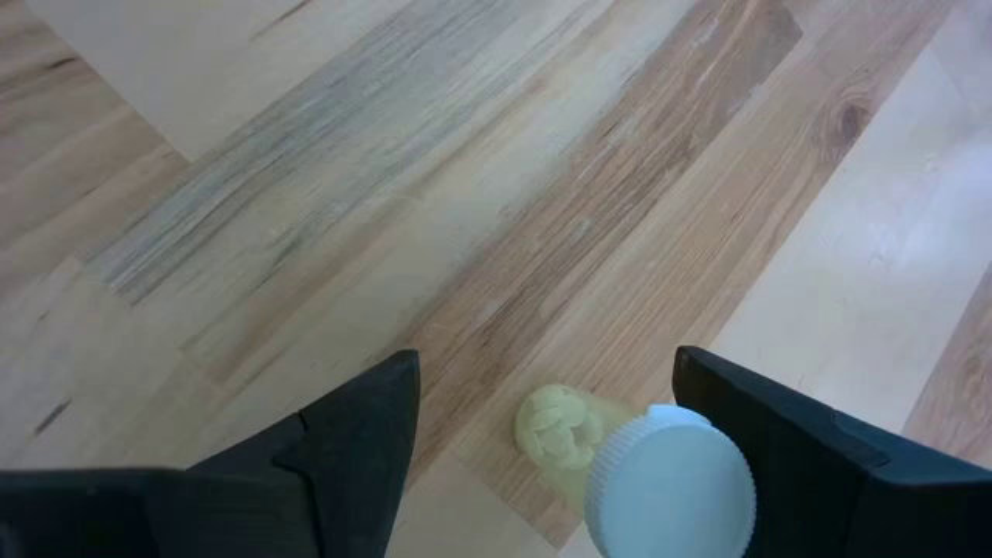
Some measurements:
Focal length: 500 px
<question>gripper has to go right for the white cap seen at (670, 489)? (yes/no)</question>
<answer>yes</answer>
